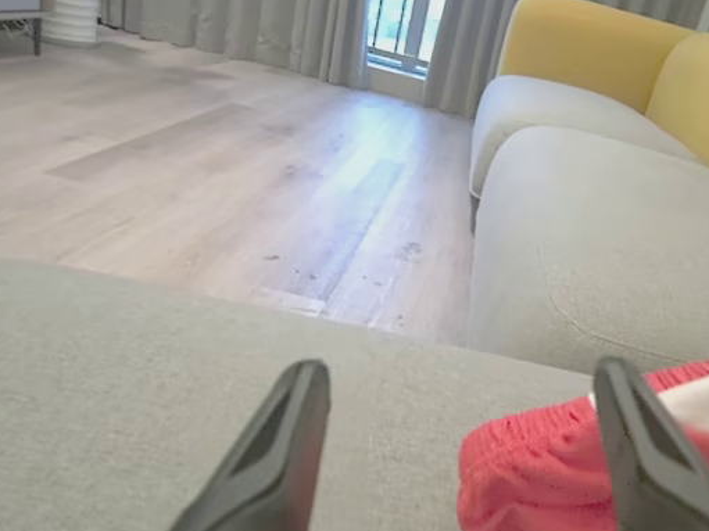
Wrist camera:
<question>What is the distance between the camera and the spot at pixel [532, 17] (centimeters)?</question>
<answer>Approximately 266.0 centimeters.</answer>
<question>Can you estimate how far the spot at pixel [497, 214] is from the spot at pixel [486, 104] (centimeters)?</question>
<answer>Around 130.3 centimeters, point to point.</answer>
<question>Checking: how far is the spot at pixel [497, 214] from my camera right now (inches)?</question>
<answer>It's 43.3 inches away.</answer>
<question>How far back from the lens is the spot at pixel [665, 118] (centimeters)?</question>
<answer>That's 230.0 centimeters.</answer>
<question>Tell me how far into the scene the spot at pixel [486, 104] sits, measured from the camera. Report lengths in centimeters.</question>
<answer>Roughly 230.2 centimeters.</answer>
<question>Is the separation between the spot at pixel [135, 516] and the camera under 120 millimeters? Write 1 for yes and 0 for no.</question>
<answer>0</answer>
